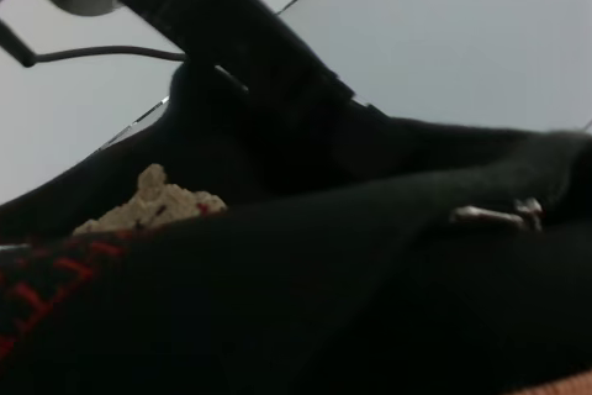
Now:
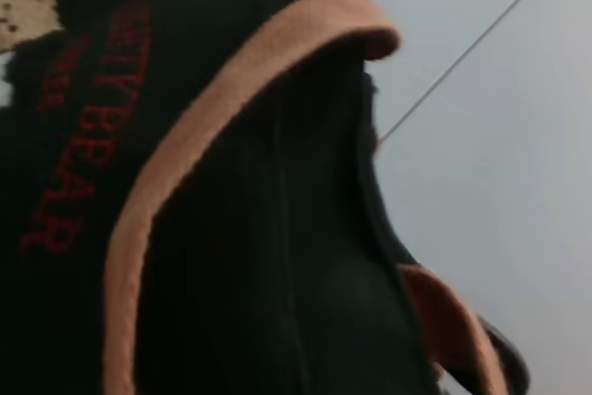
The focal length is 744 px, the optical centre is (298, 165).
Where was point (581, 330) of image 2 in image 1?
out of view
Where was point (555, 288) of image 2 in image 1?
out of view
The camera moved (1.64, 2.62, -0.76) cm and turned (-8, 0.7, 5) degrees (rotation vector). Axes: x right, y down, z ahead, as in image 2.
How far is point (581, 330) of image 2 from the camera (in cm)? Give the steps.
Same point in image 1: out of view, so can't triangulate
Estimated depth ~ 54.0 cm
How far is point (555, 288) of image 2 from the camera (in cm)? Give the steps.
Same point in image 1: out of view, so can't triangulate
Estimated depth ~ 55.9 cm
